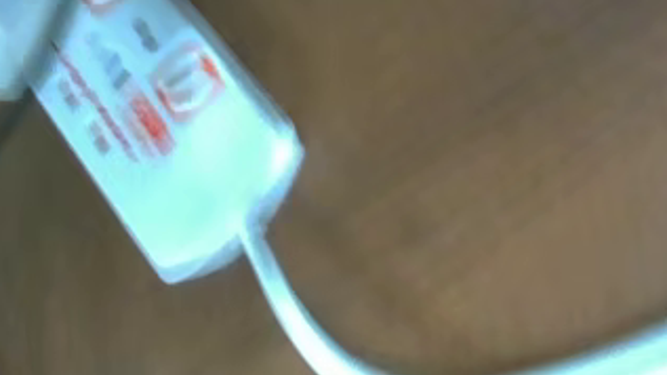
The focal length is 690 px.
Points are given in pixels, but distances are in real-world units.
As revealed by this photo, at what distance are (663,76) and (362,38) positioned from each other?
88 mm

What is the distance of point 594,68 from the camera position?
211mm

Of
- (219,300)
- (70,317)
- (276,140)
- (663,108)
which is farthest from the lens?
(70,317)

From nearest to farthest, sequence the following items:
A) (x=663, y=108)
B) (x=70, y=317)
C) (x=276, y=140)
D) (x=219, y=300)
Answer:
(x=663, y=108) < (x=276, y=140) < (x=219, y=300) < (x=70, y=317)

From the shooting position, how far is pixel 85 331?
0.287m

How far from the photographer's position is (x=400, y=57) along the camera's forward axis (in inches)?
9.11

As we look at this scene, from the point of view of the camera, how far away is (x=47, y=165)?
0.958 feet

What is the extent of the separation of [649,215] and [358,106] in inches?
3.61

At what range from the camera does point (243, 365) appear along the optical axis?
0.843 ft

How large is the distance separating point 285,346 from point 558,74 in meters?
0.128

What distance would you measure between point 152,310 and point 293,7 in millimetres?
132

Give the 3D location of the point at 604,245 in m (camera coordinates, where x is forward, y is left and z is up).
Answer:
(0.211, -0.076, -0.017)

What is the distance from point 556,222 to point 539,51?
51 mm

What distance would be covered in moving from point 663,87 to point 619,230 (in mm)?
41

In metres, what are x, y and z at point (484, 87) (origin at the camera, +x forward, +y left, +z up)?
(0.222, -0.045, 0.030)

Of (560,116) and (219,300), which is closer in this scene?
(560,116)

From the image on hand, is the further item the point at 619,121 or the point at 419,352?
the point at 419,352

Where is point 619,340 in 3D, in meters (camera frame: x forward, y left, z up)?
(0.209, -0.080, -0.044)

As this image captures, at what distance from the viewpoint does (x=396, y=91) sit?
0.232 m

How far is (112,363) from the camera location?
0.923 feet

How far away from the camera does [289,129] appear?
0.239m

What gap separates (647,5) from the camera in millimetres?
206

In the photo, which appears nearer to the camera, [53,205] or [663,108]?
[663,108]
